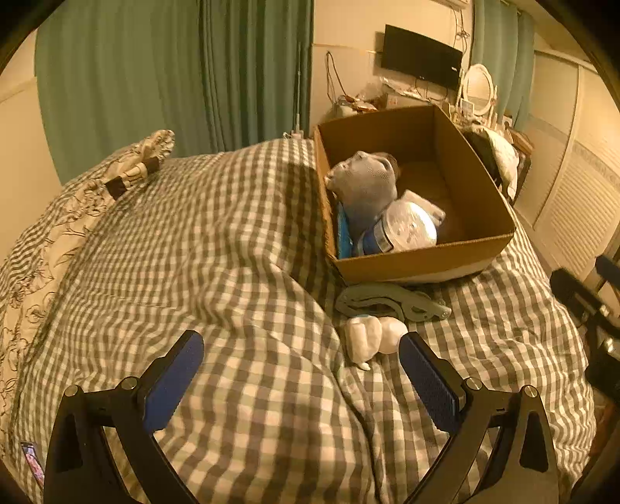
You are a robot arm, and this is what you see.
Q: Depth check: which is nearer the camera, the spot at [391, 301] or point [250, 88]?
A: the spot at [391, 301]
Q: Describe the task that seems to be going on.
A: A two-fingered gripper seems to be moving small items into or out of an open container on a bed.
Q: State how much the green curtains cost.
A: I can't tell what the curtains cost from this photo.
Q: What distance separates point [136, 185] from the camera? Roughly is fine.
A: 15 inches
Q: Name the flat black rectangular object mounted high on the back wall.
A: It looks like a flat-screen television or monitor.
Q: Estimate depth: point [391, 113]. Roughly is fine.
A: 10 inches
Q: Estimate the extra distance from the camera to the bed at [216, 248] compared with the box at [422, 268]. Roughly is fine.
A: 3 inches
